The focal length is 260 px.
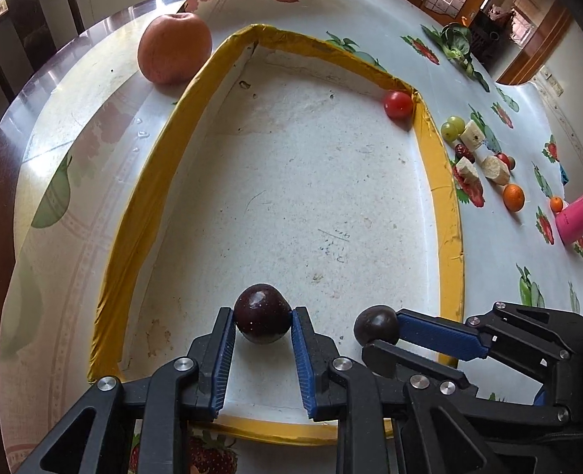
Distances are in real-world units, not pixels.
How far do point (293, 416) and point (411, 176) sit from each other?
0.207 m

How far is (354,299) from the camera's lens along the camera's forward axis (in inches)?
6.03

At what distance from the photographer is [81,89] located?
0.681ft

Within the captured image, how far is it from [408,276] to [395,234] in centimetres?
3.2

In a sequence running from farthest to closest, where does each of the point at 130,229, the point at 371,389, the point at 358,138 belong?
the point at 358,138, the point at 130,229, the point at 371,389

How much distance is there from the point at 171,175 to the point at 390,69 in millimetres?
311

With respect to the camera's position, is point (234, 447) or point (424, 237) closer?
point (234, 447)

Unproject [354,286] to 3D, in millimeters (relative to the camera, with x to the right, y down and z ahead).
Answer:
(39, 30, 156)

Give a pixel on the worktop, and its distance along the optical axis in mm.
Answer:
[78, 149], 111 mm

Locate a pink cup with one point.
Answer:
[576,221]

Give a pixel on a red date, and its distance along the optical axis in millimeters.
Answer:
[465, 152], 246 millimeters

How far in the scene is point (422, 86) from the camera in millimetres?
285

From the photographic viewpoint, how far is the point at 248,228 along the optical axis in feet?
0.502

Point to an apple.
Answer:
(174, 47)

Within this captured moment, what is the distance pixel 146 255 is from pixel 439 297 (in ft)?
0.602

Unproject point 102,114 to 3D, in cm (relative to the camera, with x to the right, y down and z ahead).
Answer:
(-13.5, -9.3, 13.7)

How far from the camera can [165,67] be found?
0.535 feet

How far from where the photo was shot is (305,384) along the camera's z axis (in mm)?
72

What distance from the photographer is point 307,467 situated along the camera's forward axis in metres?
0.108

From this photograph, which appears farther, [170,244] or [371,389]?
[170,244]

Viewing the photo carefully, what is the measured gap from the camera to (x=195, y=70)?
0.182m
